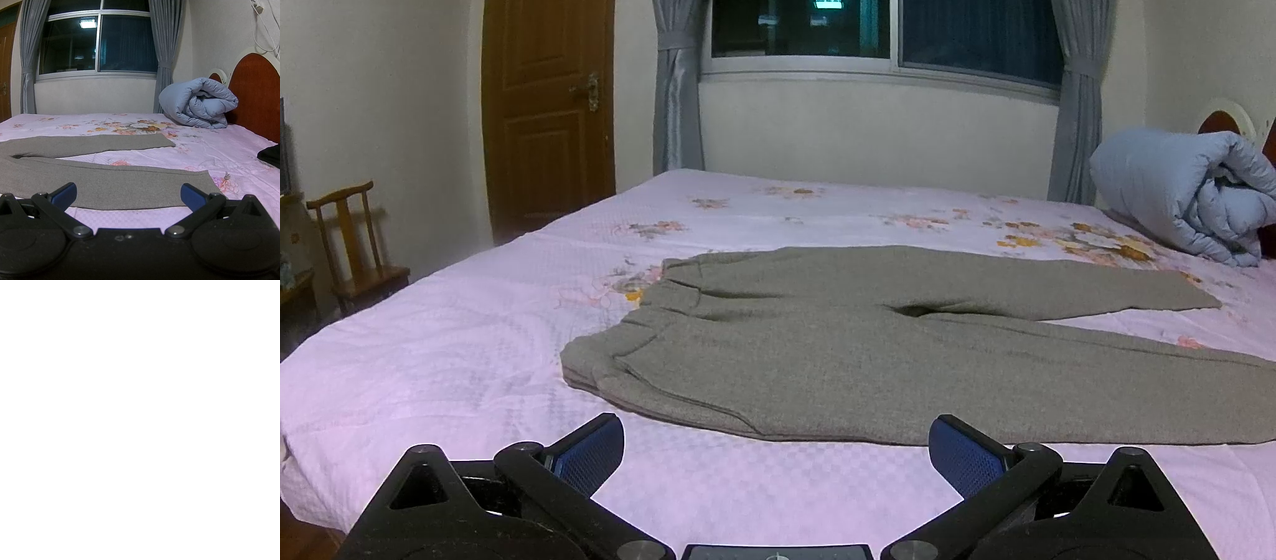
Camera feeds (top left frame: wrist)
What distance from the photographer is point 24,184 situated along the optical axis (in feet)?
0.985

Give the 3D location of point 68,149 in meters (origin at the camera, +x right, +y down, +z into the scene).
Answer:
(-0.248, 0.032, 0.519)

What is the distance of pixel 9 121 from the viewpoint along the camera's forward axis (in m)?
0.996

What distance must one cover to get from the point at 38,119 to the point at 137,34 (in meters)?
1.598

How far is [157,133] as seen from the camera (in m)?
0.790

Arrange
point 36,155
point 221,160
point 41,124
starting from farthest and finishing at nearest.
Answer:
point 41,124 > point 221,160 > point 36,155

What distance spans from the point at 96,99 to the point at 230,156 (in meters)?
1.669

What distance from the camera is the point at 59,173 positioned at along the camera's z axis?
376 mm

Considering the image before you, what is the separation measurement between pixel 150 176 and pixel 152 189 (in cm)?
5.0

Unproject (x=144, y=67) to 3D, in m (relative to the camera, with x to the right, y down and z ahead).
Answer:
(0.069, -0.923, 1.916)

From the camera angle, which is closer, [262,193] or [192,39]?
[262,193]

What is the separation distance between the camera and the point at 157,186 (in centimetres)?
35.3

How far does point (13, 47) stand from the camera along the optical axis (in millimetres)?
1399

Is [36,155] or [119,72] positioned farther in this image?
[119,72]

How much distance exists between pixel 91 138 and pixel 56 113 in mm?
1474

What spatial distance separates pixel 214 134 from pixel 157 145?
0.452m

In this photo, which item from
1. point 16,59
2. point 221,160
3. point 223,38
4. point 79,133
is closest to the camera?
point 221,160

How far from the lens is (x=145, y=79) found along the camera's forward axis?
1910 millimetres

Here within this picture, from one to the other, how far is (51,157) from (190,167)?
436 mm

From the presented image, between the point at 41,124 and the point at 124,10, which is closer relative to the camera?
the point at 41,124

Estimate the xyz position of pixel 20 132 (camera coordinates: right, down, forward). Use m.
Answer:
(-0.702, -0.052, 0.754)

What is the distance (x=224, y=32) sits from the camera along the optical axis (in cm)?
112.1

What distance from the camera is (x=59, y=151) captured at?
1.605 ft
